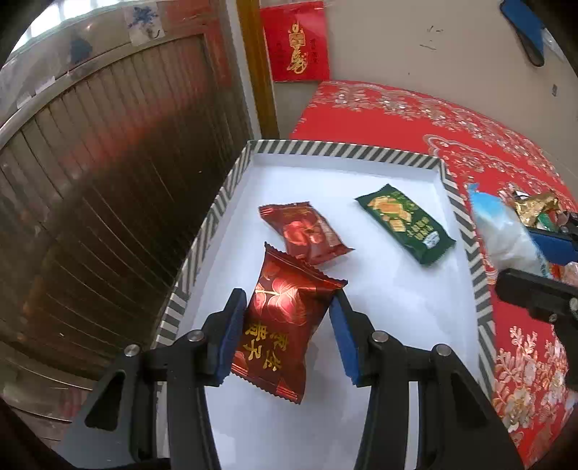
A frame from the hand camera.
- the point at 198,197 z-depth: 45.3 cm.
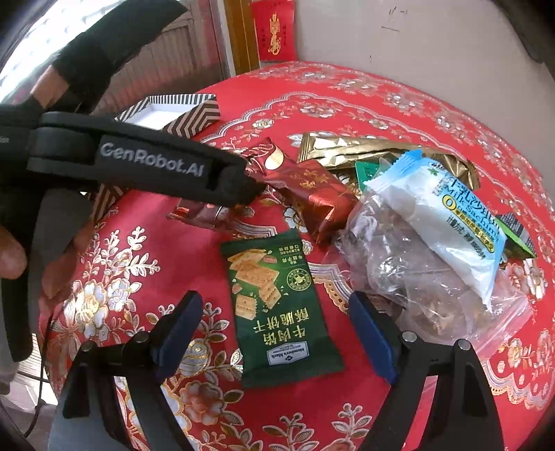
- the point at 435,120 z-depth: 25.7 cm.
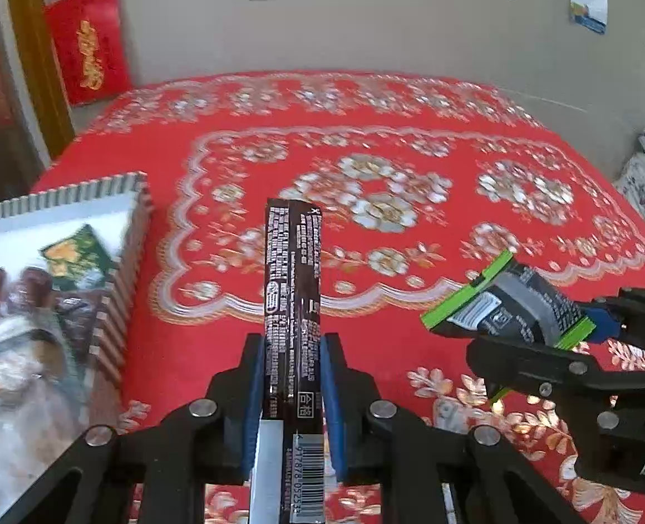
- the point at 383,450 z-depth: 7.0 cm.
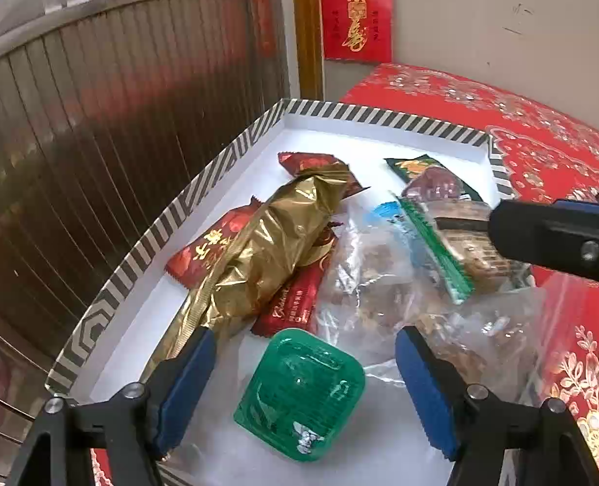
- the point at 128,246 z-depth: 37.9 cm.
